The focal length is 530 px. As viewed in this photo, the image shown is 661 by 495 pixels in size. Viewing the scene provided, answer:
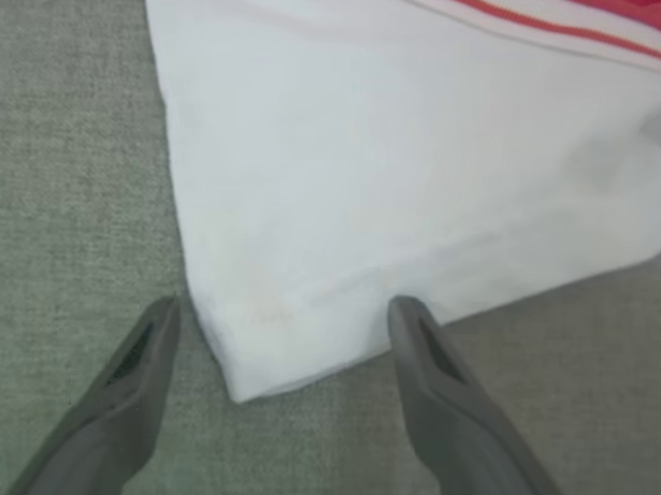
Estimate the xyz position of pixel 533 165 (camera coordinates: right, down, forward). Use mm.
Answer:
(50, -20, 136)

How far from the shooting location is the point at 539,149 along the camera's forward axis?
5.43 inches

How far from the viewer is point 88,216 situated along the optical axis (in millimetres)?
104

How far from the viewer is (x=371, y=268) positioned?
0.119 metres

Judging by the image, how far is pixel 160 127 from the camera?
0.377ft

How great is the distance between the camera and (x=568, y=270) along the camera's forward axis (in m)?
0.134

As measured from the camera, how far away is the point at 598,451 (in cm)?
12.1

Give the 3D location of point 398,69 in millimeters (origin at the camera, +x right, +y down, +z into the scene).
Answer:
(16, -44, 137)

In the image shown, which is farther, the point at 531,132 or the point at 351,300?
the point at 531,132

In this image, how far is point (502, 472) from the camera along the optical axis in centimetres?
7.1

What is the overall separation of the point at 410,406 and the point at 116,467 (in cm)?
4.9

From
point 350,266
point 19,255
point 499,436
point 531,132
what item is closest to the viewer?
point 499,436

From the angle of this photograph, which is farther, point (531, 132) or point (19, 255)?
point (531, 132)

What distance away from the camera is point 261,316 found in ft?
0.356

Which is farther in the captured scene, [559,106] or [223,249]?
[559,106]

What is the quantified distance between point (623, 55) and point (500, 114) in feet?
0.130

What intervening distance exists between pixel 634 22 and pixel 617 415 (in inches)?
4.13

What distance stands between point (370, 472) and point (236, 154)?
75 mm

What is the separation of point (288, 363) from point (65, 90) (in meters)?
0.077

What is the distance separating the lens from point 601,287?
0.450 feet

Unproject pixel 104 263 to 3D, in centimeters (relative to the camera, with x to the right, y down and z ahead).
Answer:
(-4.6, 0.3, 10.2)

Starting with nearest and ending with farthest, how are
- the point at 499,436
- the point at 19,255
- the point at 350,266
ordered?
the point at 499,436, the point at 19,255, the point at 350,266
